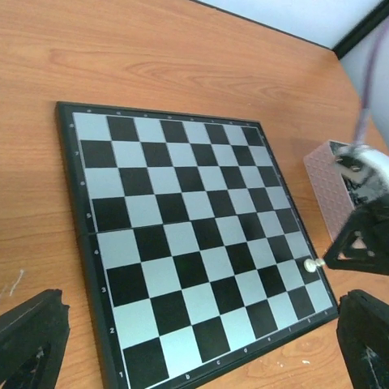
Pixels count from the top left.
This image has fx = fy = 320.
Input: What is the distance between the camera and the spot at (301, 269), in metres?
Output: 0.373 metres
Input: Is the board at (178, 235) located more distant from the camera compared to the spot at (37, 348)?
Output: Yes
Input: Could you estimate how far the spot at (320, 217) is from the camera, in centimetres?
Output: 46.4 centimetres
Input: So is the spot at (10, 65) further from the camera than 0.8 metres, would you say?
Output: No
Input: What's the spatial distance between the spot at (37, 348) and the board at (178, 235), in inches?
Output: 9.0 inches
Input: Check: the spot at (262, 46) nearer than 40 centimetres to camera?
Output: No
